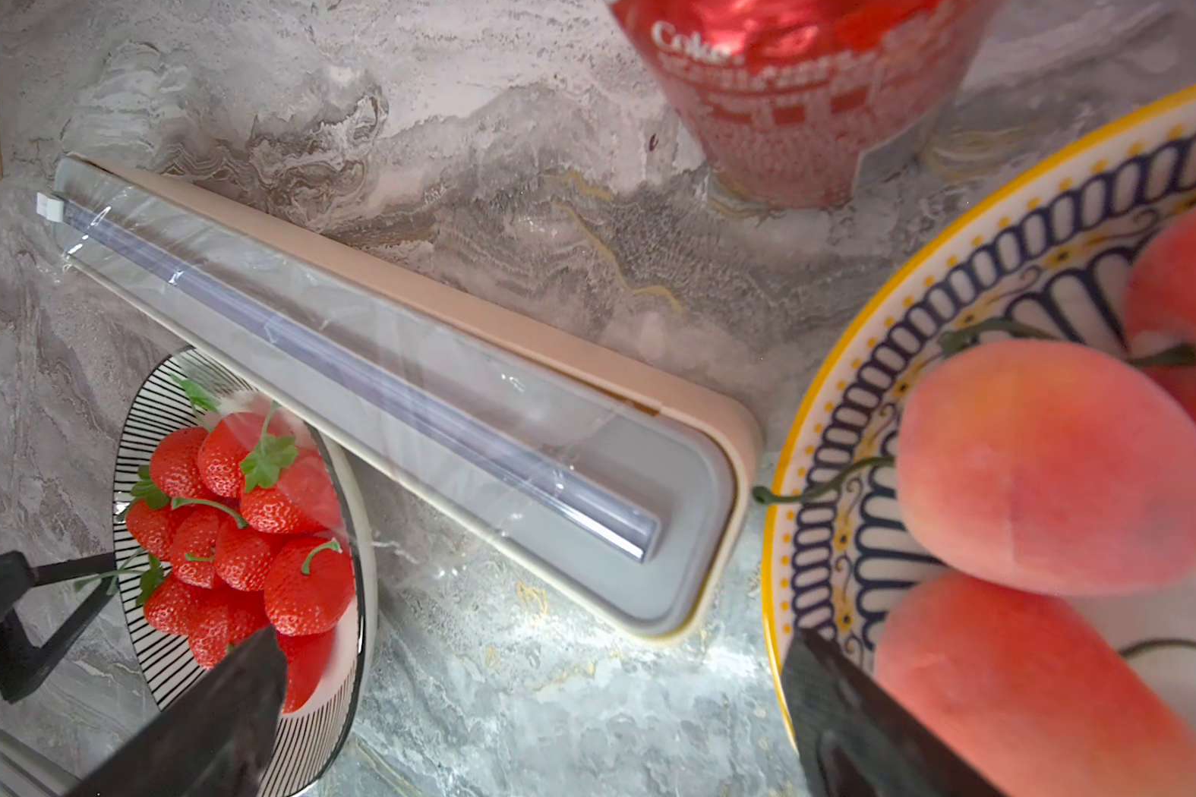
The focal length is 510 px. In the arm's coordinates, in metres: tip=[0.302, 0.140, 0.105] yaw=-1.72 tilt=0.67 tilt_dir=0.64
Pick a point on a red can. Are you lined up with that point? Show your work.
Red can: pixel (806, 31)
Where the gripper would land if lowered straight down: (610, 578)
Offset right in the picture ≈ 0.044 m
Offset up in the picture ≈ 0.092 m
Picture right, in the arm's axes = (cos(yaw), sin(yaw)) = (cos(-1.72), sin(-1.72)) = (-0.149, -0.989)
Picture up, in the arm's axes = (-sin(yaw), cos(yaw)) = (0.989, -0.149)
Move = offset right × picture right + offset up × picture up = 0.044 × (-0.149, -0.989) + 0.092 × (0.989, -0.149) = (0.084, -0.057) m
Goal = tip + move = (0.302, 0.140) + (0.084, -0.057) = (0.386, 0.083) m
Length of the move = √(0.084² + (-0.057)²) = 0.102 m
Lined up (within 0.02 m)? 0.102 ≥ 0.02, so no
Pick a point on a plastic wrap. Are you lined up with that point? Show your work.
Plastic wrap: pixel (588, 483)
Where the gripper would land if lowered straight down: (610, 578)
Offset right in the picture ≈ -0.006 m
Offset up in the picture ≈ 0.022 m
Picture right, in the arm's axes = (cos(yaw), sin(yaw)) = (cos(-1.72), sin(-1.72)) = (-0.149, -0.989)
Picture up, in the arm's axes = (-sin(yaw), cos(yaw)) = (0.989, -0.149)
Move = offset right × picture right + offset up × picture up = -0.006 × (-0.149, -0.989) + 0.022 × (0.989, -0.149) = (0.023, 0.003) m
Goal = tip + move = (0.302, 0.140) + (0.023, 0.003) = (0.325, 0.143) m
Length of the move = √(0.023² + 0.003²) = 0.023 m
Lined up (within 0.02 m)? 0.023 ≥ 0.02, so no
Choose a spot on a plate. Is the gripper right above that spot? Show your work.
Plate: pixel (1034, 256)
Where the gripper would land if lowered straight down: (610, 578)
Offset right in the picture ≈ 0.088 m
Offset up in the picture ≈ 0.076 m
Picture right, in the arm's axes = (cos(yaw), sin(yaw)) = (cos(-1.72), sin(-1.72)) = (-0.149, -0.989)
Picture up, in the arm's axes = (-sin(yaw), cos(yaw)) = (0.989, -0.149)
Move = offset right × picture right + offset up × picture up = 0.088 × (-0.149, -0.989) + 0.076 × (0.989, -0.149) = (0.062, -0.098) m
Goal = tip + move = (0.302, 0.140) + (0.062, -0.098) = (0.364, 0.042) m
Length of the move = √(0.062² + (-0.098)²) = 0.116 m
Lined up (within 0.02 m)? 0.116 ≥ 0.02, so no
